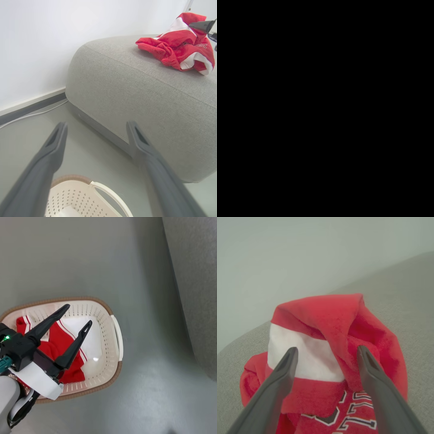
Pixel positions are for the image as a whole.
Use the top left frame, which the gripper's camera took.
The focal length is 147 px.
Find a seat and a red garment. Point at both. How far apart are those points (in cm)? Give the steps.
Seat: at (147, 99), depth ≈ 39.1 cm
Red garment: at (178, 48), depth ≈ 39.8 cm
Difference across the image ≈ 16.8 cm
Depth difference = 39.8 − 39.1 = 0.7 cm
Straight-line distance = √(difference across the image² + depth difference²) = √(16.8² + 0.7²) = 16.8 cm
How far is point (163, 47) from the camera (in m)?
0.392
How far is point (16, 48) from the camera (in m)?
0.470
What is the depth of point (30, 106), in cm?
64.3
